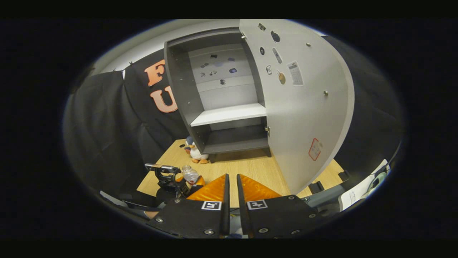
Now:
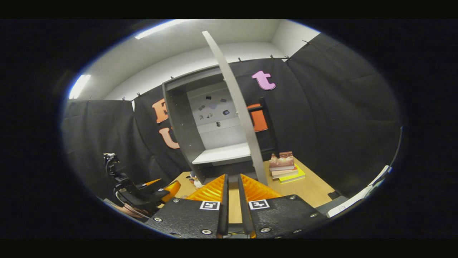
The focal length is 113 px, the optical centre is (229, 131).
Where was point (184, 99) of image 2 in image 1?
[184, 57]
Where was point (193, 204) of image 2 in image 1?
on the gripper
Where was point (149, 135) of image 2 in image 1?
[138, 101]
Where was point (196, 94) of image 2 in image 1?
[199, 53]
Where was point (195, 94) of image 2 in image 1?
[198, 53]
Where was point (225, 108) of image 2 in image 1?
[233, 66]
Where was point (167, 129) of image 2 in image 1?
[160, 91]
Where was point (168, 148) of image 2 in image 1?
[160, 113]
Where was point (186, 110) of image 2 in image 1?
[187, 67]
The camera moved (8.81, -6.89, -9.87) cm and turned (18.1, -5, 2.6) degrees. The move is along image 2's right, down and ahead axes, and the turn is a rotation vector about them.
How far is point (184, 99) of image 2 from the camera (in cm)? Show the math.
Same point in image 1: (184, 57)
Lens distortion: too large to triangulate
Depth by eye ≈ 76.2 cm
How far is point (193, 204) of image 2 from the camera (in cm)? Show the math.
Same point in image 1: it moves with the camera, so can't triangulate
Depth by eye ≈ 6.7 cm
